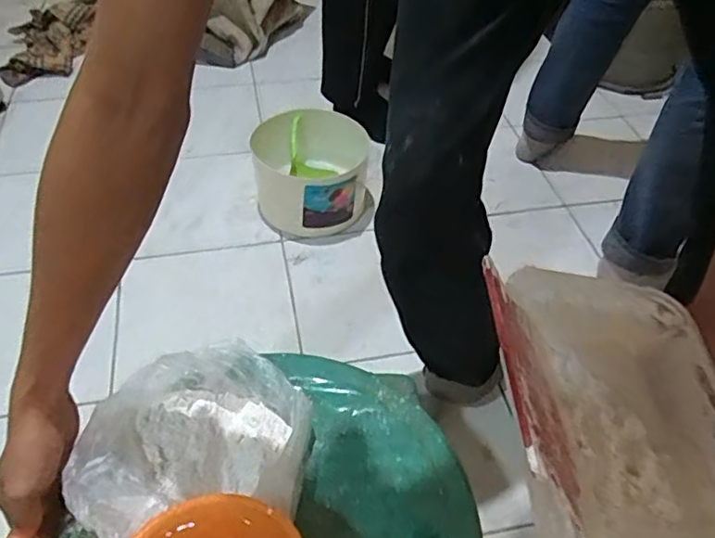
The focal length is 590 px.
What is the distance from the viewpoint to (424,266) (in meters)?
0.571

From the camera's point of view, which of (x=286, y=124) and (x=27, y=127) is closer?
(x=286, y=124)

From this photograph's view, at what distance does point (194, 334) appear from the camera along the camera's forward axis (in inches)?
39.79

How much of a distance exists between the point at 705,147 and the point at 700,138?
0.061ft

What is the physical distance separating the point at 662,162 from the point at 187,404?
779 millimetres

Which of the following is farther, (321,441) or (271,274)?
(271,274)

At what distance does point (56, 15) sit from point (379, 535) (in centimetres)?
167.7

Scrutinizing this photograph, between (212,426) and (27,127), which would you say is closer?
(212,426)

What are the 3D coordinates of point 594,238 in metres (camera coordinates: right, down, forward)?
(0.472, -0.060, 1.174)

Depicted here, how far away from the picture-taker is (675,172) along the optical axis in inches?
35.17

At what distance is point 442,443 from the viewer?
0.580 meters

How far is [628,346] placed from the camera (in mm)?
357

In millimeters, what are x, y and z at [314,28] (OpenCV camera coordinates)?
(-130, -724, 1774)

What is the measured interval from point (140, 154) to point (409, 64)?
0.829ft

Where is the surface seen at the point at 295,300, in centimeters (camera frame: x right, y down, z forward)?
(-11.1, 5.6, 105.8)

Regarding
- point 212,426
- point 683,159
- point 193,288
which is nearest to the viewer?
point 212,426

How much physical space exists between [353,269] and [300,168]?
21.3cm

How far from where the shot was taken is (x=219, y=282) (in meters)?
1.079

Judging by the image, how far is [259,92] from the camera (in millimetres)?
1681

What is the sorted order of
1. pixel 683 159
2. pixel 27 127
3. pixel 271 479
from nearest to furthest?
pixel 271 479 < pixel 683 159 < pixel 27 127

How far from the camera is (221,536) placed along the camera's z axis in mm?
447

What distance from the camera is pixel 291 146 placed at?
1165mm

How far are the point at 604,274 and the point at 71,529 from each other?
909mm
